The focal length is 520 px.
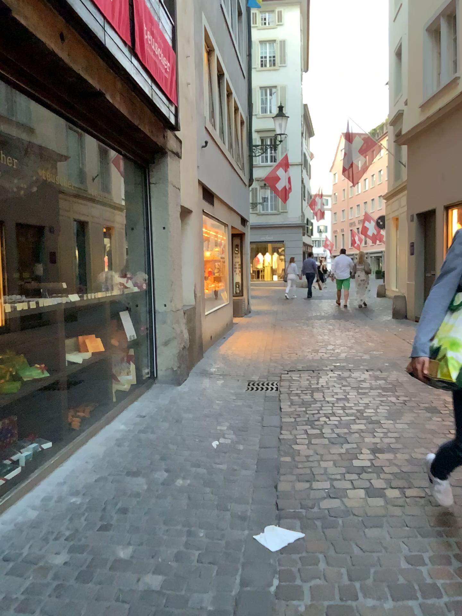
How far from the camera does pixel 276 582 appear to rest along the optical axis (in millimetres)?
2152

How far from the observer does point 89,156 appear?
172 inches

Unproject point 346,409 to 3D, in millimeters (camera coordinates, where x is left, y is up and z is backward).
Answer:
(-1038, -961, -4594)

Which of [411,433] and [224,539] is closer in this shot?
[224,539]

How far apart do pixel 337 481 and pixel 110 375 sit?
2.40 m

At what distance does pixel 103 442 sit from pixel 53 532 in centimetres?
125

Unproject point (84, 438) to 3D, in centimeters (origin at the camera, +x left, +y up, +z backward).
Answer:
(108, -101, -381)

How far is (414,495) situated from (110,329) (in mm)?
2880

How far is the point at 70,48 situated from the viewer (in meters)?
3.12

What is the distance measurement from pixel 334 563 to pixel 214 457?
1441 mm

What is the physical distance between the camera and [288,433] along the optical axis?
4.08 metres

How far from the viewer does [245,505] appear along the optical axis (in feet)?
9.37

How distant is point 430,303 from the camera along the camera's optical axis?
2.26 metres

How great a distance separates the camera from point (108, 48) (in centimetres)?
349

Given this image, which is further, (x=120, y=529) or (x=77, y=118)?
(x=77, y=118)

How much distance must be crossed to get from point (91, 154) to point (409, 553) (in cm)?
373

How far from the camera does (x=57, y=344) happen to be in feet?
11.5

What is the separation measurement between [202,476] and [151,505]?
19.3 inches

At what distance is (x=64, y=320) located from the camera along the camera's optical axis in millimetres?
3887

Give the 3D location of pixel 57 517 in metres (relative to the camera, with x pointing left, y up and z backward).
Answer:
(0.90, -1.12, -2.68)
